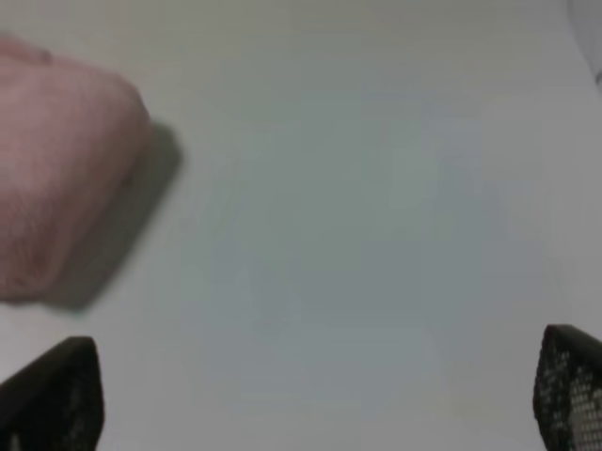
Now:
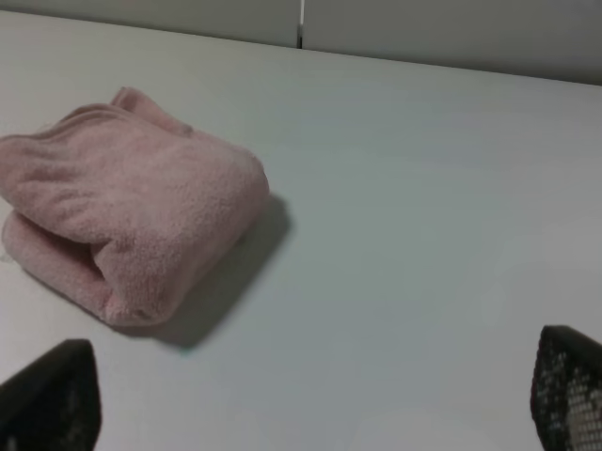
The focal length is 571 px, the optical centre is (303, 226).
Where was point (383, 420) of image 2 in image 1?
[297, 352]
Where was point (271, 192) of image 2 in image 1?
[153, 120]
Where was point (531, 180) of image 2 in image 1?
[433, 77]
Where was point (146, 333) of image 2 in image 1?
[30, 298]
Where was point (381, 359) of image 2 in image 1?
[290, 289]
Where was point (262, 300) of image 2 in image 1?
[159, 244]
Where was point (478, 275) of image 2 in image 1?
[383, 187]
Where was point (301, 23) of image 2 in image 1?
out of view
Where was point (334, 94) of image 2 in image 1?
out of view
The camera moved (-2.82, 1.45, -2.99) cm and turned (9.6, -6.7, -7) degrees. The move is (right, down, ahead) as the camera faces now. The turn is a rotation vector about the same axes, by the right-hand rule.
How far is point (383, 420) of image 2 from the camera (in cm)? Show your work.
Same point in image 1: (297, 352)
Lens distortion: small
Corrected for the turn = (297, 352) rotated by (-9.6, 6.7, 7) degrees = (343, 460)
Parallax in x = 343 − 383 = -40 px
Pixels from centre = 343 − 303 = 40 px
Depth = (focal length × move right − pixels from centre × move ahead) ÷ parallax = (571 × (-2.82) − 40 × (-2.99)) ÷ (-40) = (-1610.22 − (-119.6)) ÷ (-40) = -1490.62 ÷ (-40) = 37.3 cm
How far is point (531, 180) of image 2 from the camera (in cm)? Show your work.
Same point in image 1: (433, 77)
Lens distortion: small
Corrected for the turn = (433, 77) rotated by (-9.6, 6.7, 7) degrees = (513, 193)
Parallax in x = 513 − 531 = -18 px
Pixels from centre = 513 − 303 = 210 px
Depth = (focal length × move right − pixels from centre × move ahead) ÷ parallax = (571 × (-2.82) − 210 × (-2.99)) ÷ (-18) = (-1610.22 − (-627.9)) ÷ (-18) = -982.32 ÷ (-18) = 54.6 cm
